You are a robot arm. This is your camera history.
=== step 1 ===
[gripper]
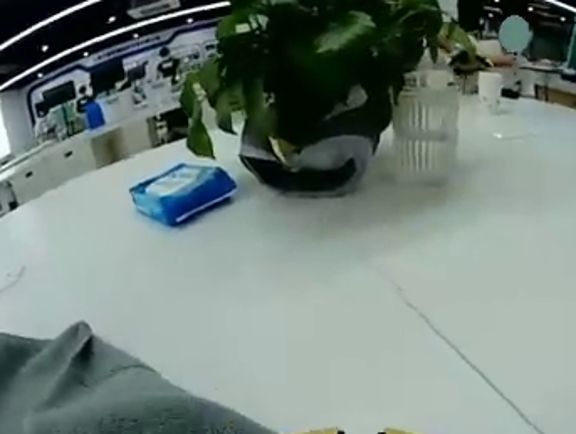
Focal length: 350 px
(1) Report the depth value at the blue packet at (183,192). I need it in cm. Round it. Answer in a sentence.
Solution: It's 44 cm away.
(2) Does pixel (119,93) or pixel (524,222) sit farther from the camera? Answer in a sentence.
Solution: Pixel (119,93) is further.
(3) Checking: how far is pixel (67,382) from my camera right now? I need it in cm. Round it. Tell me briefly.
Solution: 21 cm from the camera.
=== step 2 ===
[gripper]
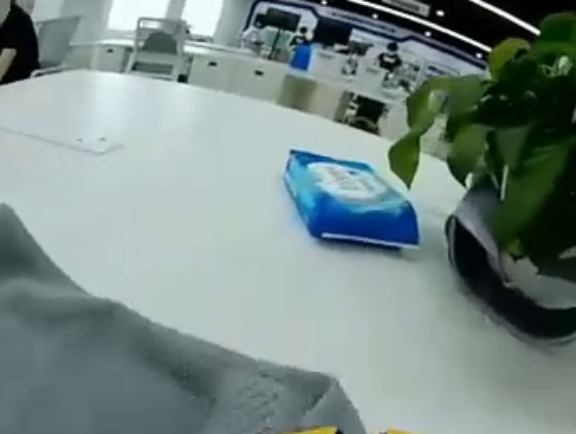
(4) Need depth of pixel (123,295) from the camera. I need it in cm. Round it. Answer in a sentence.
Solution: The camera is 20 cm from pixel (123,295).
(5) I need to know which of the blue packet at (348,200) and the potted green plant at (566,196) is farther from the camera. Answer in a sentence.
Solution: The blue packet is further away.
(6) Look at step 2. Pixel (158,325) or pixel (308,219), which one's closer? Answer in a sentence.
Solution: It looks like pixel (158,325) is nearer.
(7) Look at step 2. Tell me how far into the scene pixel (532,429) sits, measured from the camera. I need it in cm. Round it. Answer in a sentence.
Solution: It's 15 cm away.
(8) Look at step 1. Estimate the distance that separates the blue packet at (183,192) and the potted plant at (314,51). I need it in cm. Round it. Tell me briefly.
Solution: Roughly 24 cm.
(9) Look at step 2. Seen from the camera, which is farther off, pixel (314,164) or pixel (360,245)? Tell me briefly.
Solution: Pixel (314,164), by depth.
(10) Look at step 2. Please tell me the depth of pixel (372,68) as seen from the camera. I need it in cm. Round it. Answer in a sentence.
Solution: Its depth is about 292 cm.
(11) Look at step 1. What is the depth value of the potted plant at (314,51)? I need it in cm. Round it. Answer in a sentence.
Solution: Its depth is about 32 cm.
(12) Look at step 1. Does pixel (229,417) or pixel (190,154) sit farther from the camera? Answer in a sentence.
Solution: My answer is pixel (190,154).
